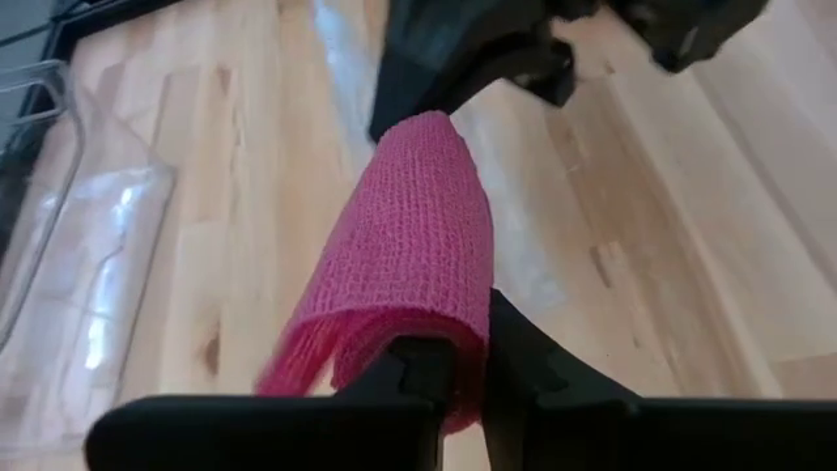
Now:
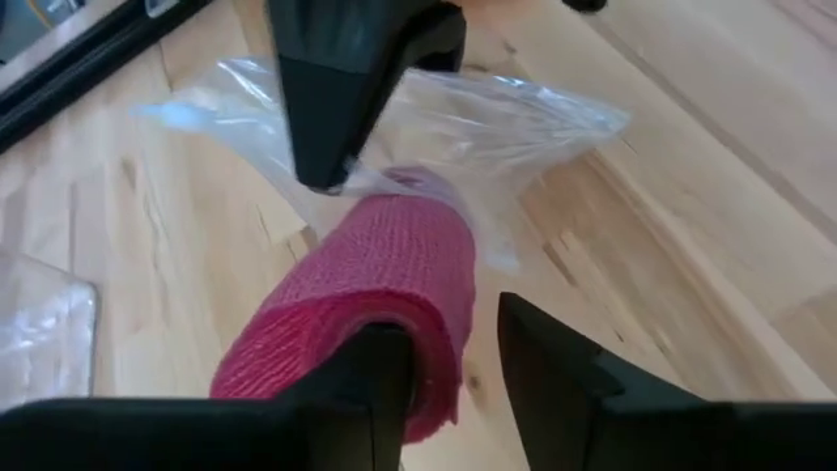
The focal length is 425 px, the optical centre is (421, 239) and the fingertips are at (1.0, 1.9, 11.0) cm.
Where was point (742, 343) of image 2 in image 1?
[740, 375]
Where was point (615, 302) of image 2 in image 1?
[640, 312]
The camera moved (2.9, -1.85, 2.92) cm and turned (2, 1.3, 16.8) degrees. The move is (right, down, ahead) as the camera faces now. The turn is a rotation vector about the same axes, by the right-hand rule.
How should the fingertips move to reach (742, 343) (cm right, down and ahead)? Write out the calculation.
In image 1: (740, 375)
Lens distortion: small
Corrected for the turn = (740, 375) rotated by (-2, -1.3, -16.8) degrees = (755, 293)
Disparity in y = 293 − 343 = -50 px
Pixels from centre = 293 − 239 = 54 px
Depth = (focal length × move down − pixels from centre × move ahead) / disparity = (425 × (-1.85) − 54 × 2.92) / (-50) = (-786.25 − 157.68) / (-50) = -943.93 / (-50) = 18.9 cm
Right of the camera = (x − centre x) × depth / focal length = (742 − 421) × 18.9 / 425 = 14.3 cm
Down from the camera = (y − centre y) × depth / focal length = (343 − 239) × 18.9 / 425 = 4.6 cm
Offset = (right, down, depth) − fingertips = (14.3, 4.6, 18.9) − (1.0, 1.9, 11.0) = (13.3, 2.7, 7.9) cm
Between the fingers? no
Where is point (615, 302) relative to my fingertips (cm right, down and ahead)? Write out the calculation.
In image 1: (640, 312)
Lens distortion: small
Corrected for the turn = (640, 312) rotated by (-2, -1.3, -16.8) degrees = (643, 261)
Disparity in y = 261 − 302 = -41 px
Pixels from centre = 261 − 239 = 22 px
Depth = (focal length × move down − pixels from centre × move ahead) / disparity = (425 × (-1.85) − 22 × 2.92) / (-41) = (-786.25 − 64.24) / (-41) = -850.49 / (-41) = 20.7 cm
Right of the camera = (x − centre x) × depth / focal length = (615 − 421) × 20.7 / 425 = 9.4 cm
Down from the camera = (y − centre y) × depth / focal length = (302 − 239) × 20.7 / 425 = 3.1 cm
Offset = (right, down, depth) − fingertips = (9.4, 3.1, 20.7) − (1.0, 1.9, 11.0) = (8.4, 1.2, 9.7) cm
Between the fingers? no
